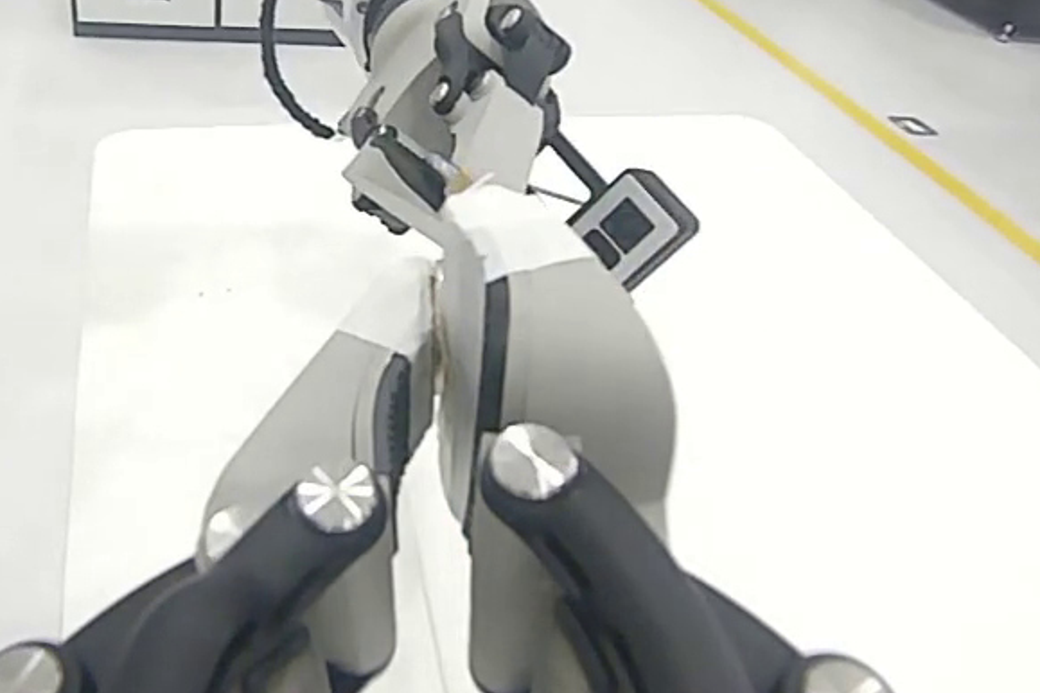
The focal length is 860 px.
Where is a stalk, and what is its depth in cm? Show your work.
Pixel: (629, 221)
Edges: (603, 189), (666, 260)
Size in pixels = √((666 − 603)² + (260 − 189)²) = 95 px
Physical size ≈ 3.7 cm
Distance from the camera = focal length × physical size / size in pixels = 860 × 3.7 / 95 = 33.5 cm
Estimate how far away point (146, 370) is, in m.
0.46
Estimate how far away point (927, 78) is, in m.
3.04
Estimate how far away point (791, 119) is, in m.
2.58
